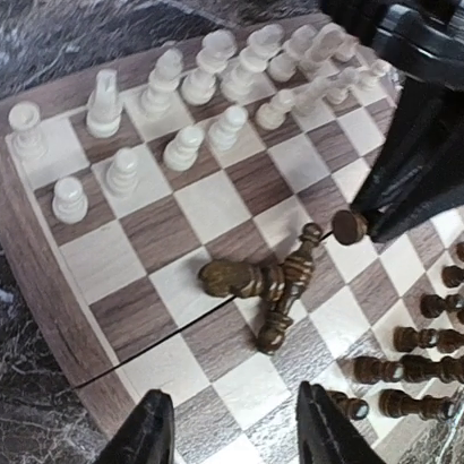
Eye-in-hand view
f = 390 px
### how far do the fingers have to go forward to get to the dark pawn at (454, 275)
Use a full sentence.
The dark pawn at (454, 275) lies ahead of the gripper tips, along the gripper axis, by 12.5 centimetres.

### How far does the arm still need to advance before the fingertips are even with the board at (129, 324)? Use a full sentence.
The approach-axis offset between the TCP and the board at (129, 324) is 6.2 centimetres.

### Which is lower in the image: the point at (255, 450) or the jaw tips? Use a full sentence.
The point at (255, 450) is lower in the image.

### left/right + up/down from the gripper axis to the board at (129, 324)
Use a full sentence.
The in-plane displacement from the gripper axis to the board at (129, 324) amounts to 4.6 centimetres to the left and 2.9 centimetres down.

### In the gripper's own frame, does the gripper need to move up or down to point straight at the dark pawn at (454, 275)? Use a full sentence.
For pointing at the dark pawn at (454, 275), the required vertical shift in the gripper's frame is down.

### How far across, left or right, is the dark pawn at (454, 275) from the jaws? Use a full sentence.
Laterally, the dark pawn at (454, 275) lies away from the gripper tips by 14.9 centimetres to the right.

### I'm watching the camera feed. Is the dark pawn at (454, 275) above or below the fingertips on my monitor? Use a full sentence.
In the picture, the dark pawn at (454, 275) is above the fingertips.

